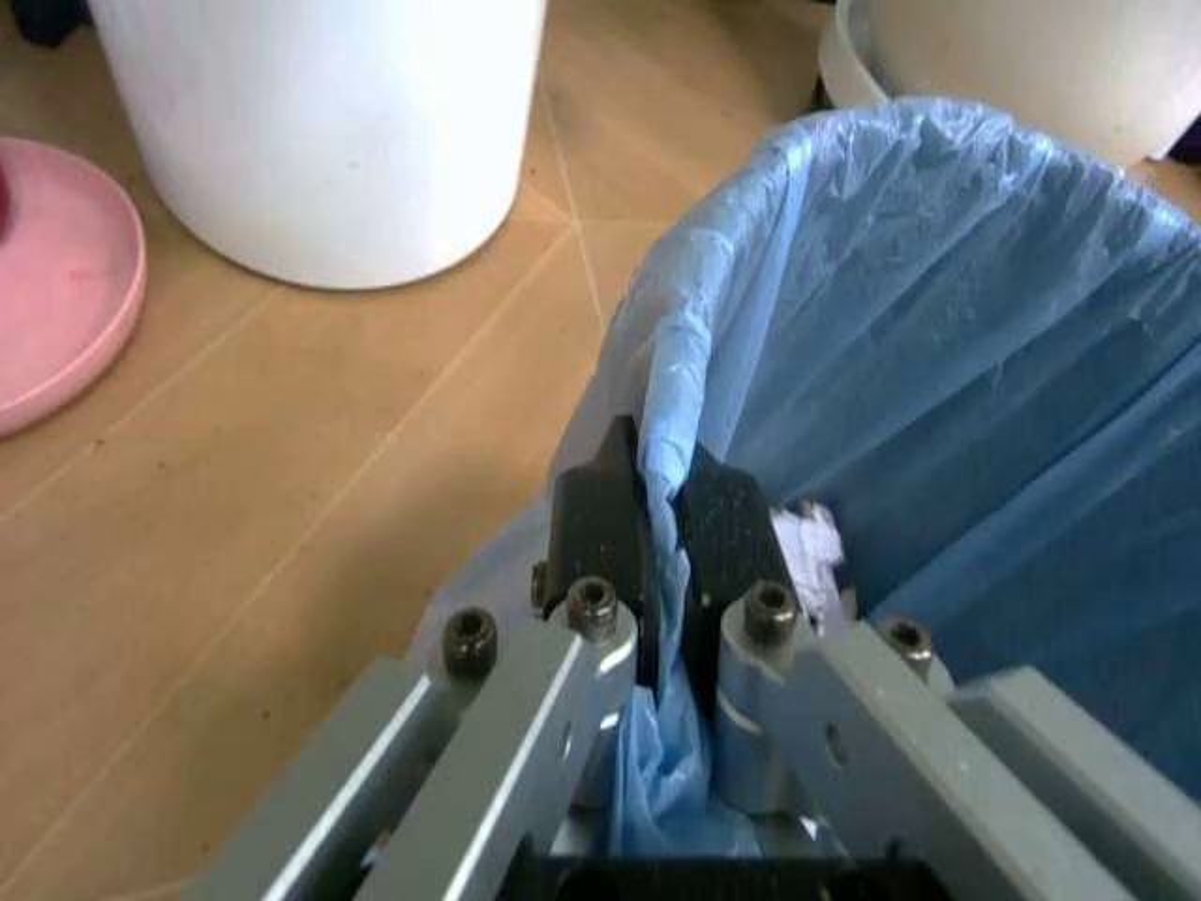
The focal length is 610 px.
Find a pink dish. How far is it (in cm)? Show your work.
Location: (72, 243)
Opposite edges: (73, 156), (73, 398)
Apparent size = 398 − 156 = 242 px
Real size ≈ 16.5 cm
Distance = focal length × real size ÷ apparent size = 610 × 16.5 ÷ 242 = 41.6 cm
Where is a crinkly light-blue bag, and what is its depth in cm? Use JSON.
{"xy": [927, 320], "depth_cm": 20.7}
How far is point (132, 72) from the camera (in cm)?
42.3
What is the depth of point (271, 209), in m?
0.456
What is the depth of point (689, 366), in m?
0.111
